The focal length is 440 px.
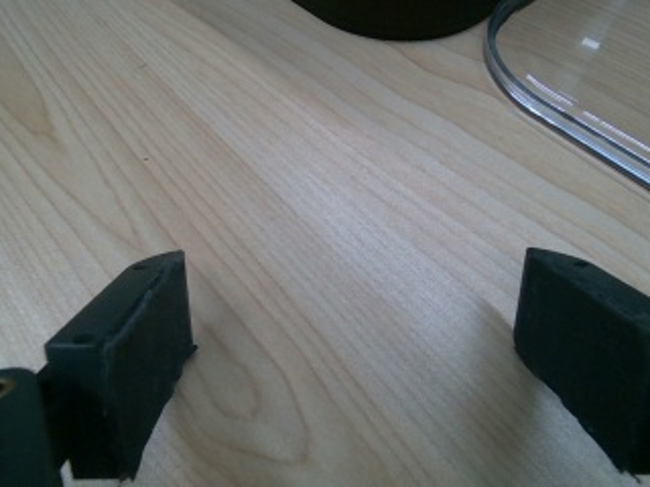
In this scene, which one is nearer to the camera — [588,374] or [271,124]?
[588,374]

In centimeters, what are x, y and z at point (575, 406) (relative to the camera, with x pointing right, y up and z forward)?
(4.1, -2.7, 7.3)

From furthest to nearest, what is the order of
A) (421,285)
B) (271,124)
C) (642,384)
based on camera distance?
1. (271,124)
2. (421,285)
3. (642,384)

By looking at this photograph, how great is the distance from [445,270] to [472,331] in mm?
16

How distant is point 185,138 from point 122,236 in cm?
3.6

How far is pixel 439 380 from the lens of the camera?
0.099m

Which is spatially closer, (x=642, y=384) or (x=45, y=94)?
(x=642, y=384)

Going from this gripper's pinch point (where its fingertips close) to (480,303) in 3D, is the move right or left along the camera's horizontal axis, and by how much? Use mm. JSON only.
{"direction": "right", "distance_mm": 32}

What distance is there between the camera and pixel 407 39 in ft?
0.510

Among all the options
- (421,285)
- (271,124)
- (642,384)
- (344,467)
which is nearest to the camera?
(642,384)

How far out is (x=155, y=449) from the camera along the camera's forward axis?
3.58 inches

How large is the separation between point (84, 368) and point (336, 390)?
0.180 feet

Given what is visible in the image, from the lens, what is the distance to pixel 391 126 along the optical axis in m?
0.136

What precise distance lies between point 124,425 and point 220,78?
11.7 centimetres

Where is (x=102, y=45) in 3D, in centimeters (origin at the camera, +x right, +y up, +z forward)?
(-7.9, 7.0, 15.3)

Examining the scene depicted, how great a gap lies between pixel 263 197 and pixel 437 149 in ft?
0.176

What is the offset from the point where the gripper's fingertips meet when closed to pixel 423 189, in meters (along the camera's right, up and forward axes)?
(0.022, 0.022, 0.012)

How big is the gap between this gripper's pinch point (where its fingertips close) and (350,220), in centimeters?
1.4

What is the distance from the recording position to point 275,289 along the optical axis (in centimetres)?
10.9

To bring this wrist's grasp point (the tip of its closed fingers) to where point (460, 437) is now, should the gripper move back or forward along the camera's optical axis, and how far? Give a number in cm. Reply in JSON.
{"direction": "back", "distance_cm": 1.9}

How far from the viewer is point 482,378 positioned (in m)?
0.099

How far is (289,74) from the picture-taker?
0.147 metres

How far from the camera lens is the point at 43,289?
0.108m

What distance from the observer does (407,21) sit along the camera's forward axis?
0.495ft

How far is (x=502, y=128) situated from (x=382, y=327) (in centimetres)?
7.6

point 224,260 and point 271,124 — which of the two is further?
point 271,124

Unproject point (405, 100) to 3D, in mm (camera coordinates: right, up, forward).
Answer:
(26, 46, 142)
